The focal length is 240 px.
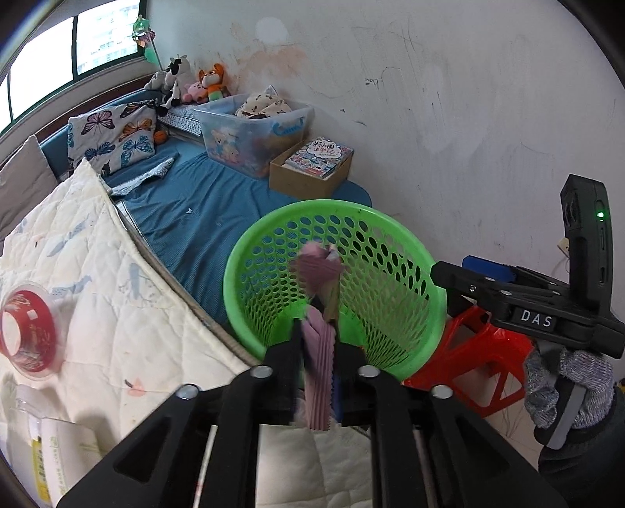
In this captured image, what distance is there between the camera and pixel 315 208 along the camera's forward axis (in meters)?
0.354

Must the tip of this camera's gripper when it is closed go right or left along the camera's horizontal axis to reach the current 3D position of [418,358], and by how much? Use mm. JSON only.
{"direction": "right", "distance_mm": 110}

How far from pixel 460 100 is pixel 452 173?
259mm

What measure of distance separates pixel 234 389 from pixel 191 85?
152.7cm

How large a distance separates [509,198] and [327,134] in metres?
0.727

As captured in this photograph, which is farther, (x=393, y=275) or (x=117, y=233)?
(x=393, y=275)

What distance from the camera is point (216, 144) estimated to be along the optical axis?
849 mm

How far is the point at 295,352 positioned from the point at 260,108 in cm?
92.0

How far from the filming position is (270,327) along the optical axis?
441 millimetres

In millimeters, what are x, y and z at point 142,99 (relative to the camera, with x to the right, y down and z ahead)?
(-1059, -1044, 944)

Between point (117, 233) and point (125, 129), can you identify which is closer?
point (117, 233)

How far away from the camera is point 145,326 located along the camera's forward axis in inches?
6.70

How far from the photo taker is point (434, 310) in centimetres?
26.3

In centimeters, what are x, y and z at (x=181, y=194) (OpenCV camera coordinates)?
(-47.7, -26.5, 76.6)

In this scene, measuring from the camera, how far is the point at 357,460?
12.8 centimetres

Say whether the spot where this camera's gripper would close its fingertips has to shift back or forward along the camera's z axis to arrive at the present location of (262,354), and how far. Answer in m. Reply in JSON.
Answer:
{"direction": "forward", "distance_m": 0.075}

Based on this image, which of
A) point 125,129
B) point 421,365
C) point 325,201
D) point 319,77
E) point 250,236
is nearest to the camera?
point 421,365

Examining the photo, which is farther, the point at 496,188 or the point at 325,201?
the point at 496,188

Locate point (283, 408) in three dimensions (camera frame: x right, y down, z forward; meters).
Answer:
(-0.009, 0.043, 0.064)

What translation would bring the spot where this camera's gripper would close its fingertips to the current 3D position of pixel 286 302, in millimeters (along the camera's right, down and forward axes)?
(-49, 37, 343)

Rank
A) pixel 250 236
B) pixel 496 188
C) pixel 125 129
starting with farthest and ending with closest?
pixel 125 129, pixel 496 188, pixel 250 236

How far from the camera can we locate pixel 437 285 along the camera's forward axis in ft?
0.535

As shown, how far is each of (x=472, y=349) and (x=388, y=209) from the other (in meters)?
0.613

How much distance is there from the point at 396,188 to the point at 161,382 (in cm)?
90.4

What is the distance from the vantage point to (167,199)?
0.743 metres

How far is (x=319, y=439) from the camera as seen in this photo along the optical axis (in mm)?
138

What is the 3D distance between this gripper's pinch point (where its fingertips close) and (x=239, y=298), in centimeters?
14.2
